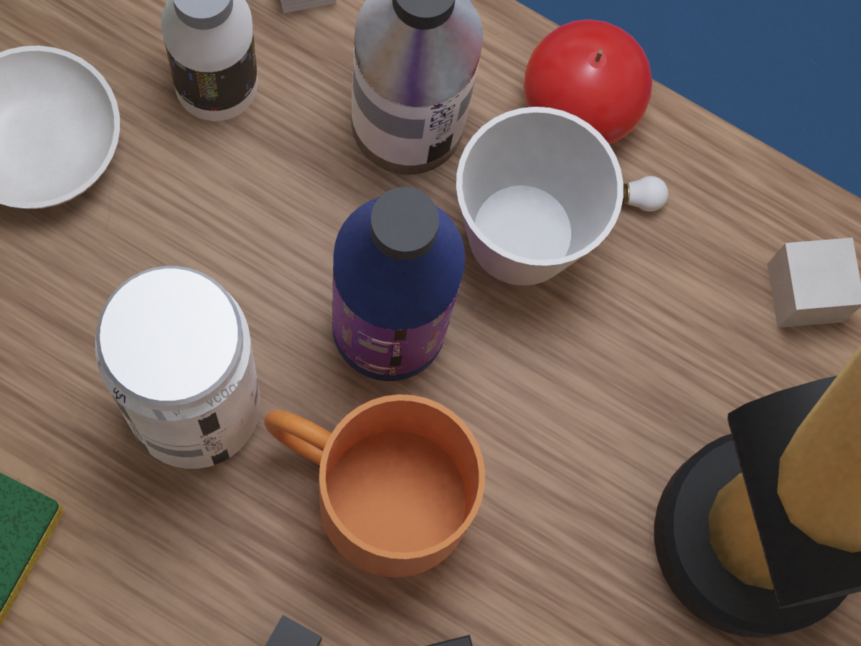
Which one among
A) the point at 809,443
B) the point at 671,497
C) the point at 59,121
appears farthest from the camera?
the point at 59,121

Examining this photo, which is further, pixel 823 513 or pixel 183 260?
pixel 183 260

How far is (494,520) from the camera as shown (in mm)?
864

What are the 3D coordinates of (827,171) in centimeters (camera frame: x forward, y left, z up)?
(178.8, -43.8, 16.7)

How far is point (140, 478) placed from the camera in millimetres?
858

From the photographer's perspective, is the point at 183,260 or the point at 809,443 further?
the point at 183,260

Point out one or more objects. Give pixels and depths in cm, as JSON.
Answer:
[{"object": "cube", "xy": [815, 282], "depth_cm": 87.1}, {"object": "bulb", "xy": [646, 193], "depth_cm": 89.8}]

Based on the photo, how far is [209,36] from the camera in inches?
32.46

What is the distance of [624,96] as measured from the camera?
2.852 feet

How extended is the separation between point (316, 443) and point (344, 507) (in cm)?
7.0

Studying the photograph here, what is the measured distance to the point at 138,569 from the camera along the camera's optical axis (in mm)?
845

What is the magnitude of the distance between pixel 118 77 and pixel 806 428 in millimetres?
477

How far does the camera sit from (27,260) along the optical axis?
0.885 metres

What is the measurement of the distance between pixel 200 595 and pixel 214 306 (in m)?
0.189

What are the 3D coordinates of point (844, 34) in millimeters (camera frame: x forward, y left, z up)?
(1833, -469, 326)

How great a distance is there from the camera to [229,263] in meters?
0.892

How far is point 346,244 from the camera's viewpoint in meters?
0.755

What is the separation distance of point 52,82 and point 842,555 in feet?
1.644
